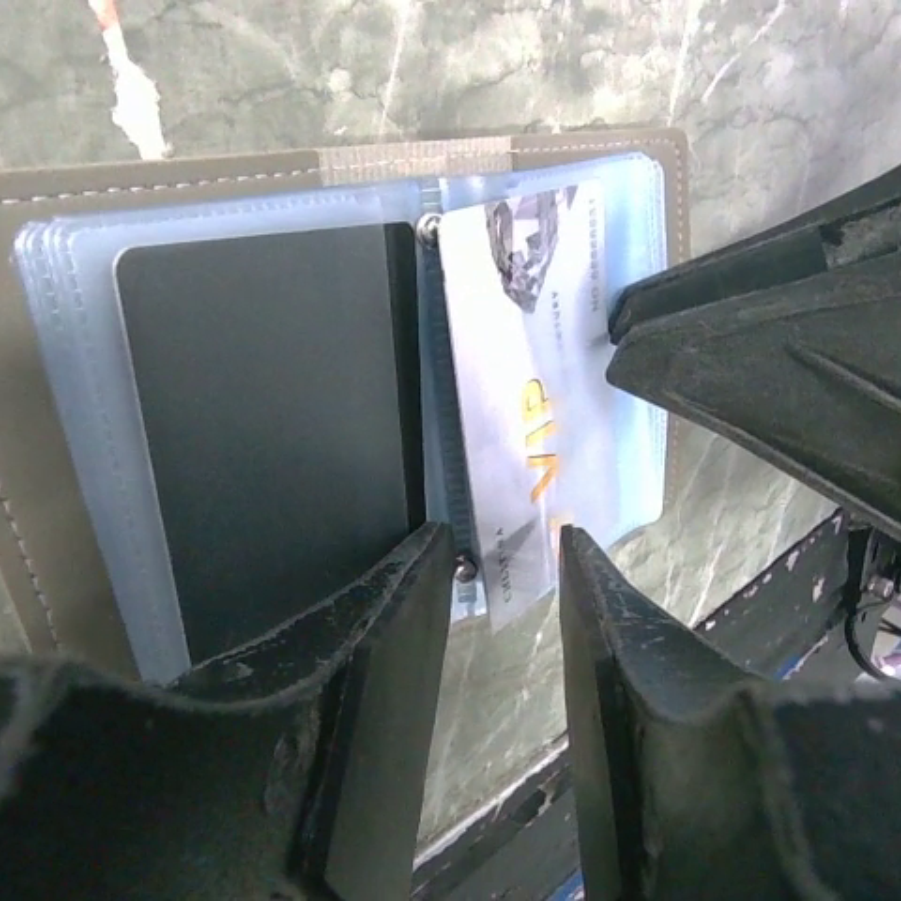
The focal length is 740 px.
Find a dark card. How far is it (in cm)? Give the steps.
Location: (273, 342)
Endpoints: (150, 456), (419, 428)
Apparent span = √((419 − 150)² + (456 − 428)²) = 270 px
True span ≈ 4.8 cm
Depth = focal length × true span / apparent span = 740 × 4.8 / 270 = 13.2 cm
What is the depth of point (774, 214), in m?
0.226
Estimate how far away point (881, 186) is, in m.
0.157
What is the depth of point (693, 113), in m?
0.186
